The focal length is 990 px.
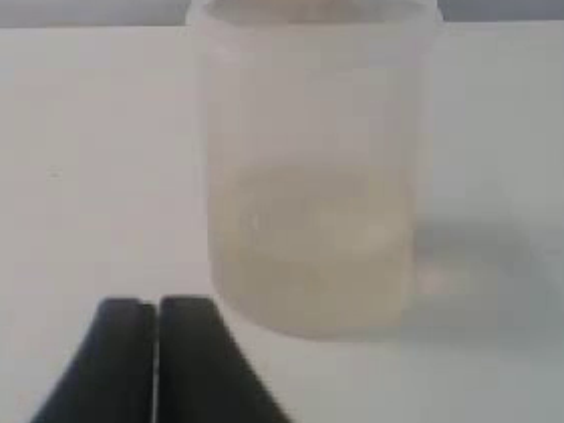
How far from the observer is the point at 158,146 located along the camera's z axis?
1.863 feet

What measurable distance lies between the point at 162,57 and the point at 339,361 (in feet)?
1.073

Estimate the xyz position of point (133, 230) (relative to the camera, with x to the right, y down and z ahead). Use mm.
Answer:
(-73, 10, 493)

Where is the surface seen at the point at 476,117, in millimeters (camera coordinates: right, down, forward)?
(111, -55, 593)

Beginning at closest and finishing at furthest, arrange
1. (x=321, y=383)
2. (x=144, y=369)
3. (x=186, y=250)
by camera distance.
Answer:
(x=144, y=369) < (x=321, y=383) < (x=186, y=250)

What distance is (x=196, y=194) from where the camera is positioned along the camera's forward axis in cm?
52.4

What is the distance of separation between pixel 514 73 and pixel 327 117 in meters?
0.309

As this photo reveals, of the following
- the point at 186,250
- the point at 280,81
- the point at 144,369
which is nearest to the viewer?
the point at 144,369

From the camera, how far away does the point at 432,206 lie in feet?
1.677

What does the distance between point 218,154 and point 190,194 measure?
0.129m

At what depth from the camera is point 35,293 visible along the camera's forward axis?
1.474 ft

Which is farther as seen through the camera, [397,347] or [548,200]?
[548,200]

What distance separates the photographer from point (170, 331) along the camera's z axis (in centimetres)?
10.6

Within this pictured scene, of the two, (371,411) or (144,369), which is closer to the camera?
(144,369)

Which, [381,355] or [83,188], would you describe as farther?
[83,188]

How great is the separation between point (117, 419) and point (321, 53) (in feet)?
0.909

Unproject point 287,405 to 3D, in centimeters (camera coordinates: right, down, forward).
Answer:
(0.1, 7.3, 39.4)

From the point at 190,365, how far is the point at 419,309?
1.154ft

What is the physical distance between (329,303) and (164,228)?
0.364 feet

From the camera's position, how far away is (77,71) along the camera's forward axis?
65.7 centimetres

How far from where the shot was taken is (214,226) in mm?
430

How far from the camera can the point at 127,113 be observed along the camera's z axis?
602 mm

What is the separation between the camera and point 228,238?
420 millimetres
